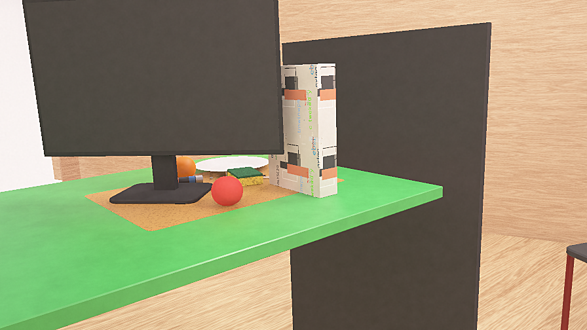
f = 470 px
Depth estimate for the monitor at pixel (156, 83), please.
around 1.12 meters
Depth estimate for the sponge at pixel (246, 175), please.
around 1.23 meters
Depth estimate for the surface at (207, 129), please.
around 1.13 meters
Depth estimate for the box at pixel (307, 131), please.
around 1.10 meters
